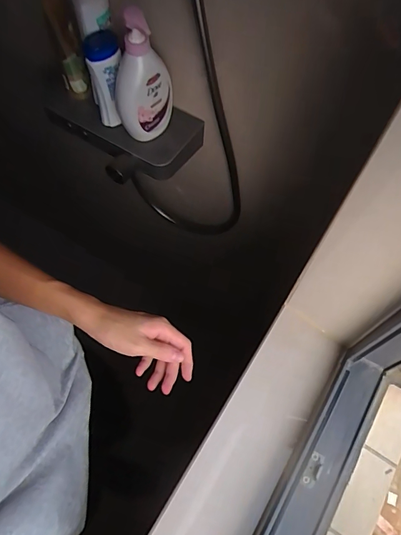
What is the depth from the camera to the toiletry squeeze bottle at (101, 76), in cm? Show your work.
Opposite edges: (96, 31), (119, 125)
Physical size across the line of sight ~ 16.4 cm
Size in pixels = sqrt((119 - 96)**2 + (125 - 31)**2) = 97 px
Focal length ~ 400 px
Depth = focal length * physical size / size in pixels = 400 * 16.4 / 97 = 67.6 cm
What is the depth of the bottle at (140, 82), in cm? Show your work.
Opposite edges: (139, 8), (139, 141)
Physical size across the line of sight ~ 21.4 cm
Size in pixels = 141 - 8 = 133 px
Depth = focal length * physical size / size in pixels = 400 * 21.4 / 133 = 64.4 cm
